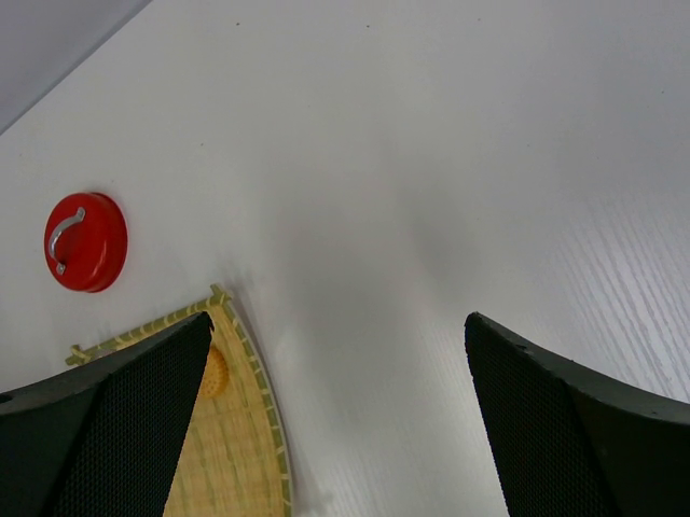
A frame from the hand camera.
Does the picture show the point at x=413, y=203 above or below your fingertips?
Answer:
above
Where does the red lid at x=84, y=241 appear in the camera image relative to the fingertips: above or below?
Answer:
above
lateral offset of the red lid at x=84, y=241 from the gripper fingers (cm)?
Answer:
26.5cm to the left
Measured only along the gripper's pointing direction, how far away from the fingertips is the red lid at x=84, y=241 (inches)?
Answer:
approximately 8.5in
